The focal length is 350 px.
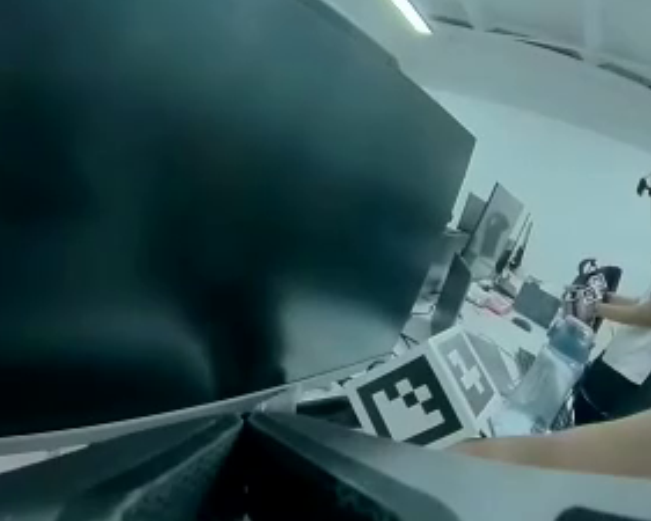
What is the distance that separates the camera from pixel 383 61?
0.839 feet

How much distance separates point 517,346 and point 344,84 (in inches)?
49.08

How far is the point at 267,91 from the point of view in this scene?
192mm

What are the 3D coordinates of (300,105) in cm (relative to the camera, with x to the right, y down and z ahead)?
(-1.4, -10.0, 21.4)

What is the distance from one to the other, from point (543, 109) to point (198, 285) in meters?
5.11

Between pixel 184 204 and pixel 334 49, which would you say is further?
pixel 334 49

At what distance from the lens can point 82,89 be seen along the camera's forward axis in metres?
0.12

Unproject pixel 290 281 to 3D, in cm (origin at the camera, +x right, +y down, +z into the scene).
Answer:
(-2.7, 1.7, 27.6)

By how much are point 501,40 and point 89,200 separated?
5523 mm

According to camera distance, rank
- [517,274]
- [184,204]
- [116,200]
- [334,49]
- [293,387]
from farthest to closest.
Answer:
1. [517,274]
2. [293,387]
3. [334,49]
4. [184,204]
5. [116,200]

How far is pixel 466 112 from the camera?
441.3 centimetres

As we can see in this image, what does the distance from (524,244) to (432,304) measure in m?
2.12

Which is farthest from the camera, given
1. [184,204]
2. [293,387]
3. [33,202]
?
[293,387]

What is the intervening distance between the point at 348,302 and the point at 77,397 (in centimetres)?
25.3

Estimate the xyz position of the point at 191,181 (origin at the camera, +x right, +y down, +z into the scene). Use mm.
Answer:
(-73, -44, 180)

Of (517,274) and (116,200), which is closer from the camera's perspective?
(116,200)

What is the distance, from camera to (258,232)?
0.758ft

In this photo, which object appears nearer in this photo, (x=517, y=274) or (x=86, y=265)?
(x=86, y=265)

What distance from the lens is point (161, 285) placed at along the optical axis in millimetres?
193

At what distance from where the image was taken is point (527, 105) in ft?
13.47

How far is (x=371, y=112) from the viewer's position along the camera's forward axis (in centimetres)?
26.7

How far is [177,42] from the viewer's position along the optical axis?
14.3 cm

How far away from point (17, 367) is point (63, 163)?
0.391 feet
